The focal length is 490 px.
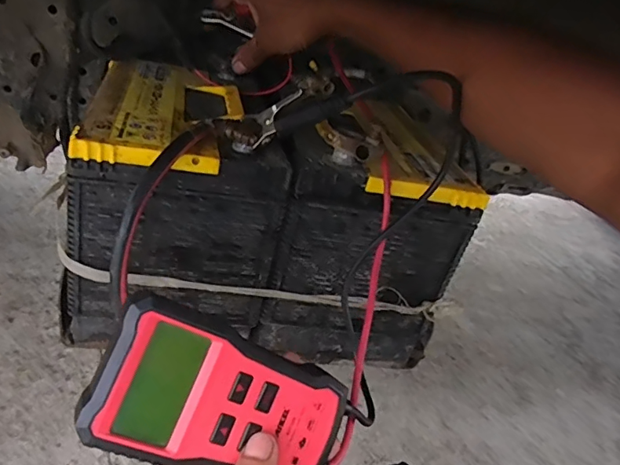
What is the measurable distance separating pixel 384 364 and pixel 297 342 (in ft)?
0.36

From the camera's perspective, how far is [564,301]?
177.1cm

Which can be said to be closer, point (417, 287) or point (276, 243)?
point (276, 243)

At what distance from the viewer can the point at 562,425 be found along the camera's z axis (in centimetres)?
120.8

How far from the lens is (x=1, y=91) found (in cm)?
64.0

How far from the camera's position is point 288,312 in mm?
476

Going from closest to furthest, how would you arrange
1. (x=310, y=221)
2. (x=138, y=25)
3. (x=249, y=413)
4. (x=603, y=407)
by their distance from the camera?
(x=249, y=413), (x=310, y=221), (x=138, y=25), (x=603, y=407)

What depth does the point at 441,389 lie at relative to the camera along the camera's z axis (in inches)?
46.04

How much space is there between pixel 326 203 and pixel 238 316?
138 mm

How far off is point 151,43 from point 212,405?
532 millimetres

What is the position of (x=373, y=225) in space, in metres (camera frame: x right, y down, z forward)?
(0.055, -0.007, 0.437)

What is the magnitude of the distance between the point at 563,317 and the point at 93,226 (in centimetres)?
165.1

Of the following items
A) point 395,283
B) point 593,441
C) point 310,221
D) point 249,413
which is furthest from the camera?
point 593,441

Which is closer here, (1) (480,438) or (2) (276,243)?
(2) (276,243)

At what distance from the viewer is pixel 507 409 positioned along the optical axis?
1.19m

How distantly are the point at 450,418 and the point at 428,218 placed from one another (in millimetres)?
801

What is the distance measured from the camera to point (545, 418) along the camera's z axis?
1211 mm

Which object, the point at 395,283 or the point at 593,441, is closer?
the point at 395,283

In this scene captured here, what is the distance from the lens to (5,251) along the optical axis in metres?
1.17

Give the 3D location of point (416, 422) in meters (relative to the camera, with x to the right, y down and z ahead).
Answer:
(0.221, 0.398, 1.061)

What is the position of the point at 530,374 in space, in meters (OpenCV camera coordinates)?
(0.568, 0.367, 1.334)

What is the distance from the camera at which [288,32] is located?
0.47 meters

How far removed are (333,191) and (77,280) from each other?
0.748ft
